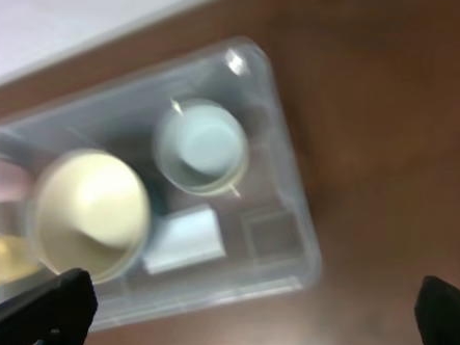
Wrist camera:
Right or left: which way to slide the gripper toward the container at (261, 260)?
right
how far ahead along the gripper direction is the container at (261, 260)
Report lengths in cm. Digits only.
31.6
